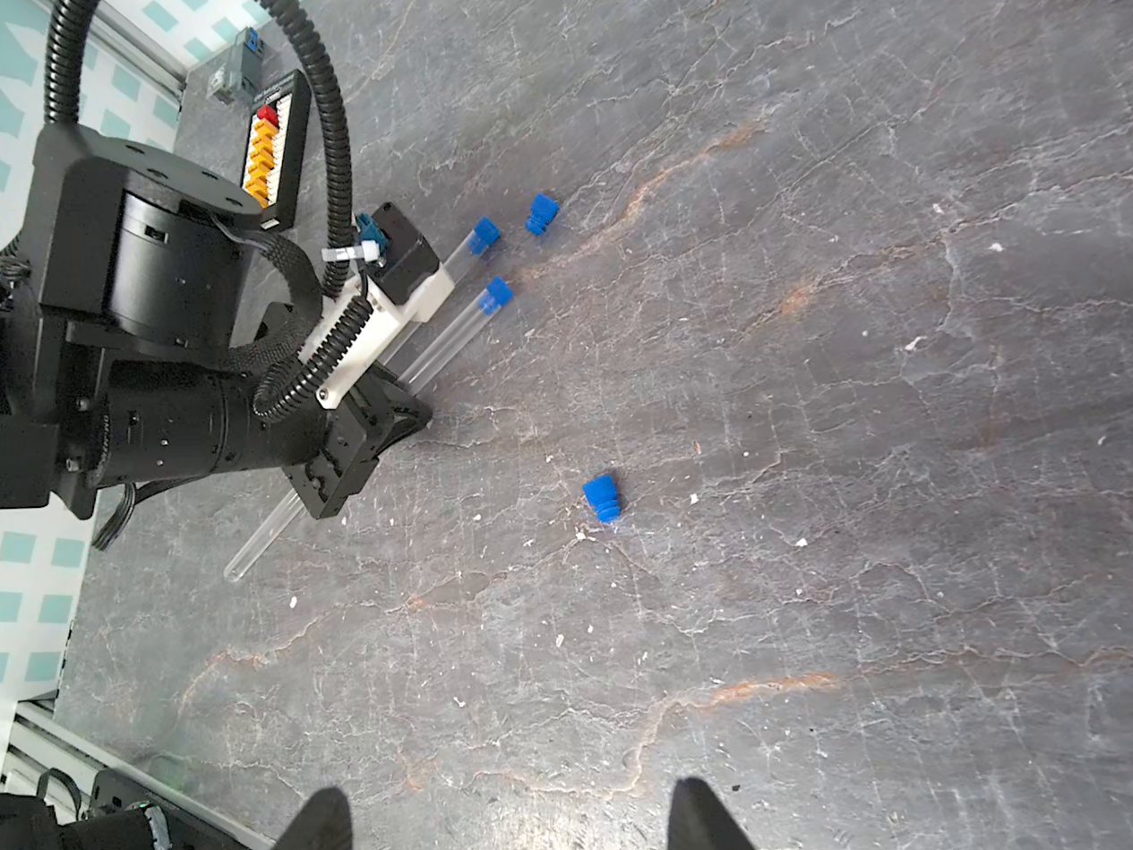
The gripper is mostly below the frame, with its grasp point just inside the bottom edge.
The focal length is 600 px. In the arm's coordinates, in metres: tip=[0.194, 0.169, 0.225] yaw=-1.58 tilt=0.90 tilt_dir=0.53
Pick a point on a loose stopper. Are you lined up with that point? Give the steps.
Loose stopper: at (601, 500)
Where the gripper would land if it went straight down: (763, 732)
Gap right in the image ≈ -0.069 m
Gap up in the image ≈ 0.108 m
Image right, in the arm's axes = (cos(yaw), sin(yaw)) = (cos(-1.58), sin(-1.58)) = (-0.009, -1.000)
Image up, in the arm's axes = (-sin(yaw), cos(yaw)) = (1.000, -0.009)
Move = gap right · image right + gap up · image up = -0.069 · (-0.009, -1.000) + 0.108 · (1.000, -0.009) = (0.109, 0.068) m
Target = tip + move = (0.194, 0.169) + (0.109, 0.068) = (0.303, 0.237) m
Length of the move = √(0.109² + 0.068²) = 0.128 m
Lined up (within 0.02 m)? 0.128 ≥ 0.02, so no
